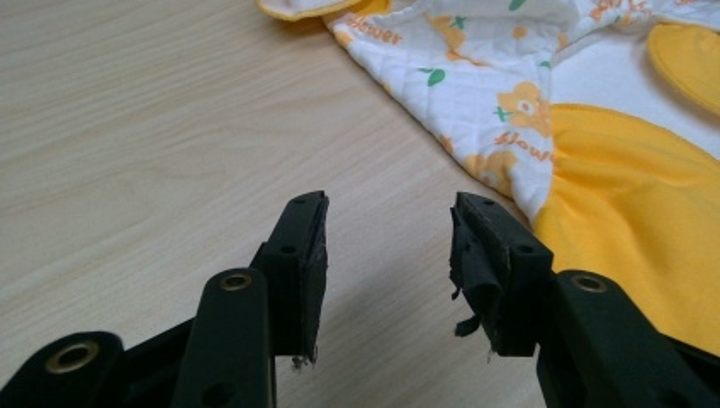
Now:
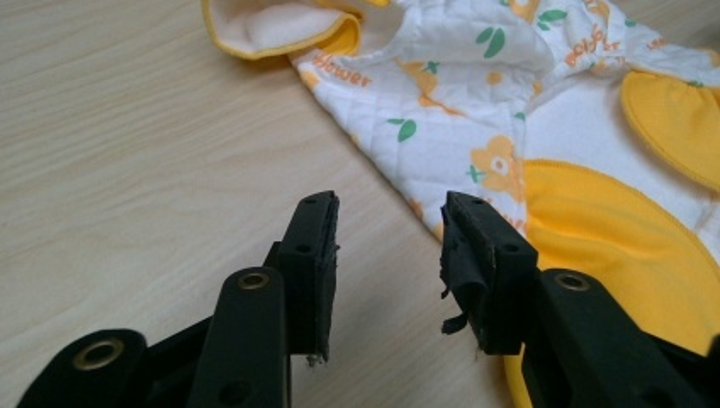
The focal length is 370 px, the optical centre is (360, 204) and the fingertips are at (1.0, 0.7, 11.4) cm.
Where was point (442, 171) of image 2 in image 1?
[470, 111]
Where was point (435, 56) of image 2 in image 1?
[462, 11]
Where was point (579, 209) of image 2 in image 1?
[606, 142]
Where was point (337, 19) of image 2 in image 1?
out of view
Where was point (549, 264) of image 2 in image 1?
[576, 189]
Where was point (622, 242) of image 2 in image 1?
[650, 171]
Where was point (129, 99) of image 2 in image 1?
[183, 60]
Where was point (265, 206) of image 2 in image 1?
[305, 144]
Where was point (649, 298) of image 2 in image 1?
[678, 216]
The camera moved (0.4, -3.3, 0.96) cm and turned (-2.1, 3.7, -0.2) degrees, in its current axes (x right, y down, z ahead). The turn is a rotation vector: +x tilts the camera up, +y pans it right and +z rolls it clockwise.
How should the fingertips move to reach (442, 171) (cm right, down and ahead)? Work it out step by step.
In image 1: (470, 111)
Lens distortion: small
Without the rotation = (470, 111) rotated by (2.1, -3.7, 0.2) degrees = (446, 98)
Parallax in y = 98 − 171 = -73 px
Pixels from centre = 98 − 204 = -106 px
Depth = (focal length × move down − pixels from centre × move ahead) ÷ parallax = (370 × (-3.3) − (-106) × 0.96) ÷ (-73) = (-1221 − (-101.76)) ÷ (-73) = -1119.24 ÷ (-73) = 15.3 cm
Right of the camera = (x − centre x) × depth ÷ focal length = (442 − 360) × 15.3 ÷ 370 = 3.4 cm
Down from the camera = (y − centre y) × depth ÷ focal length = (171 − 204) × 15.3 ÷ 370 = -1.4 cm
Offset = (right, down, depth) − fingertips = (3.4, -1.4, 15.3) − (1.0, 0.7, 11.4) = (2.4, -2.1, 3.9) cm
Between the fingers? no
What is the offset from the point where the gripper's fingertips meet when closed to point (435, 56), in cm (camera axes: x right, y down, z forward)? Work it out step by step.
In image 1: (462, 11)
Lens distortion: small
Without the rotation = (462, 11) rotated by (2.1, -3.7, 0.2) degrees = (439, -3)
Parallax in y = -3 − 56 = -59 px
Pixels from centre = -3 − 204 = -207 px
Depth = (focal length × move down − pixels from centre × move ahead) ÷ parallax = (370 × (-3.3) − (-207) × 0.96) ÷ (-59) = (-1221 − (-198.72)) ÷ (-59) = -1022.28 ÷ (-59) = 17.3 cm
Right of the camera = (x − centre x) × depth ÷ focal length = (435 − 360) × 17.3 ÷ 370 = 3.5 cm
Down from the camera = (y − centre y) × depth ÷ focal length = (56 − 204) × 17.3 ÷ 370 = -6.9 cm
Offset = (right, down, depth) − fingertips = (3.5, -6.9, 17.3) − (1.0, 0.7, 11.4) = (2.5, -7.6, 5.9) cm
Between the fingers? no
